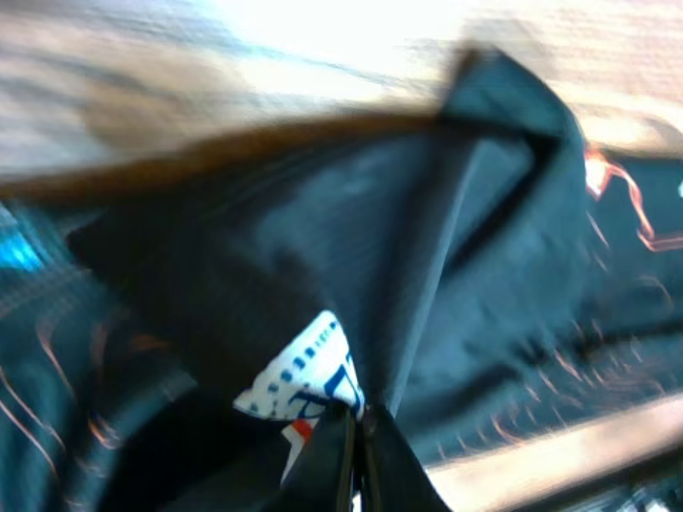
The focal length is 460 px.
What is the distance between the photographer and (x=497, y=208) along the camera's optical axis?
6.86 inches

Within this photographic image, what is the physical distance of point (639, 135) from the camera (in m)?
0.18

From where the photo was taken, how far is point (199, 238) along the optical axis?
0.438 feet

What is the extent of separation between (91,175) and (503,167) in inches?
5.00

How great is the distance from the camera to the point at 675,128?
0.616 ft

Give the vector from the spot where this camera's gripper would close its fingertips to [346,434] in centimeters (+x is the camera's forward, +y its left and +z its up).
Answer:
(-1.9, 0.2, 0.5)

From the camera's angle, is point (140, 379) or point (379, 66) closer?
point (379, 66)

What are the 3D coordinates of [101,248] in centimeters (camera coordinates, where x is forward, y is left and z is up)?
(12.9, 6.5, 0.2)

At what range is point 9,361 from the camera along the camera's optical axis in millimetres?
134

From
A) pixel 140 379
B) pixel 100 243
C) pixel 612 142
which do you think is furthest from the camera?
pixel 612 142

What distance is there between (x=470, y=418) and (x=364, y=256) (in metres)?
0.16

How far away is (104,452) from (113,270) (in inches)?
2.64

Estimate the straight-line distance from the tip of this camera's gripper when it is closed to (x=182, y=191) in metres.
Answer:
0.08

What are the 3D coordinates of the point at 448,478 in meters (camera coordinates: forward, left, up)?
(0.319, -0.076, -0.156)

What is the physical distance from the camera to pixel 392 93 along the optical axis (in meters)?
0.14

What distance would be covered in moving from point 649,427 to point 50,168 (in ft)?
1.73

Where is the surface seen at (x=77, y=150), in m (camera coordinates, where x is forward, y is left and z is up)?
(0.115, 0.064, 0.026)

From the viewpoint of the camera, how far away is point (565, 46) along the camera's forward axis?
0.14 m

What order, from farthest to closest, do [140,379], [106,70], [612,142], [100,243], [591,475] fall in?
[591,475] → [612,142] → [140,379] → [100,243] → [106,70]

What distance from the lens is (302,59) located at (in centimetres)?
12.0

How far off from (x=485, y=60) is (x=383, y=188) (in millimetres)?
49

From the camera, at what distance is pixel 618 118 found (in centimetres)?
17.2

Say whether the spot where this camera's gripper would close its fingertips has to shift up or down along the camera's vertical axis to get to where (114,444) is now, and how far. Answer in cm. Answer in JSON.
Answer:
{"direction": "down", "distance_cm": 2.9}

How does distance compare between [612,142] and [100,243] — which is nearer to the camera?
[100,243]

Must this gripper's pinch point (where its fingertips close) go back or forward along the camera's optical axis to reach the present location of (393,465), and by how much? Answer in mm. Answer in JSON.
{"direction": "back", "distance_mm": 31}

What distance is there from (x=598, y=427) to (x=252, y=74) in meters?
0.39
